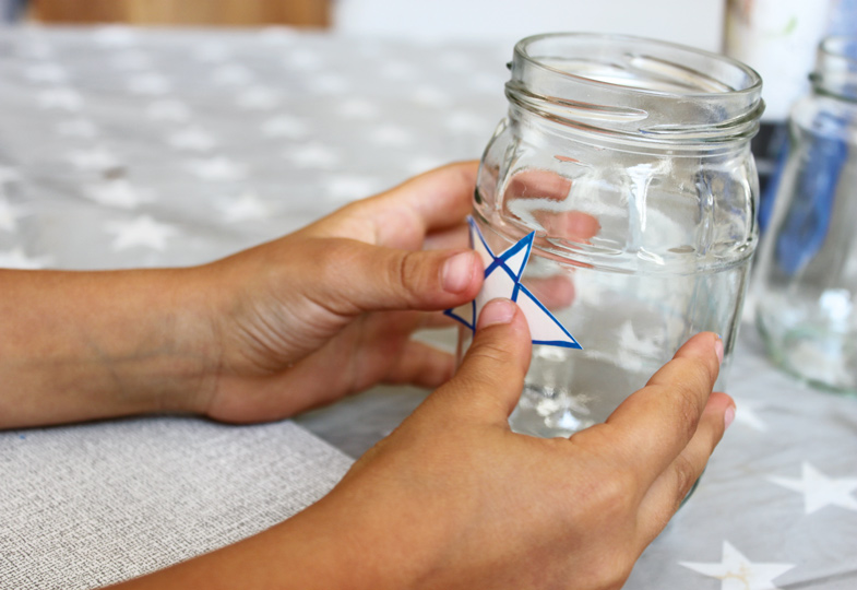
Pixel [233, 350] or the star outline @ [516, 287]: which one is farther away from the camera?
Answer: pixel [233, 350]
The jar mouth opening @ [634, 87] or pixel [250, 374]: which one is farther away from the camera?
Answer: pixel [250, 374]
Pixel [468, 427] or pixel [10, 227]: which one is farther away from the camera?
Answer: pixel [10, 227]
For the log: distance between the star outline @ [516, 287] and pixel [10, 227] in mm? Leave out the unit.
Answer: 253
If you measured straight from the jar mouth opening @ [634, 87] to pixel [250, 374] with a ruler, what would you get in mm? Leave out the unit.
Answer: 157
